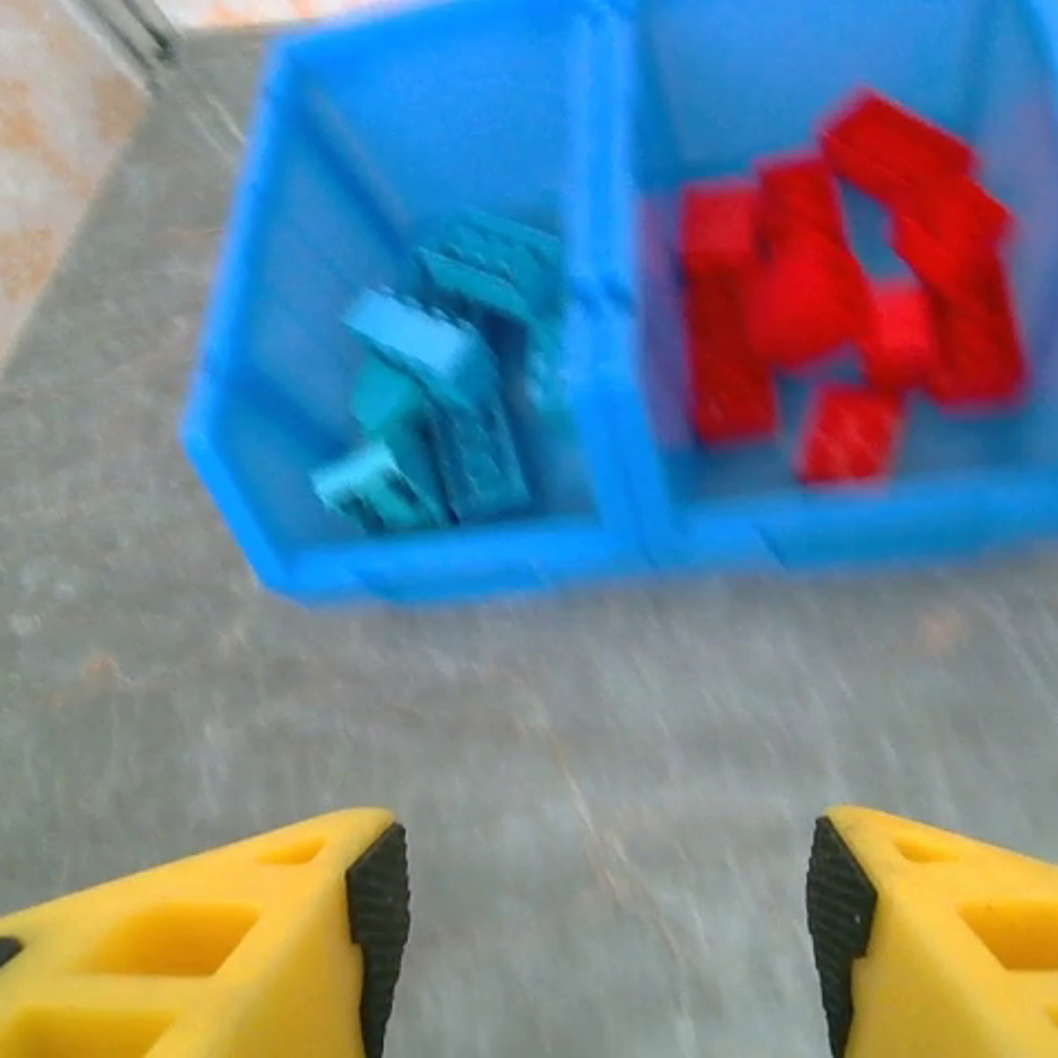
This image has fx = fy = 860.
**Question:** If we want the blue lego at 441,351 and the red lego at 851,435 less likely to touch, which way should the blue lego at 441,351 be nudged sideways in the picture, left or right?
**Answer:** Left

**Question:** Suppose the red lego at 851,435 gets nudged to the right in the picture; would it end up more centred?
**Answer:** No

